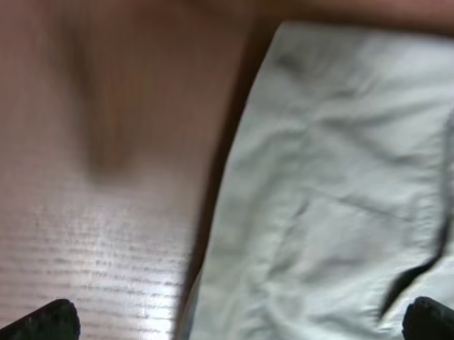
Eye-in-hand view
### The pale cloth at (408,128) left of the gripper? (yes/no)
No

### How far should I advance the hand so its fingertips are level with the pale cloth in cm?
11.7

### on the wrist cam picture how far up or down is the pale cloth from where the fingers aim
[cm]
2.0 up

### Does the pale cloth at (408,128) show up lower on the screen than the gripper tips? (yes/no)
No

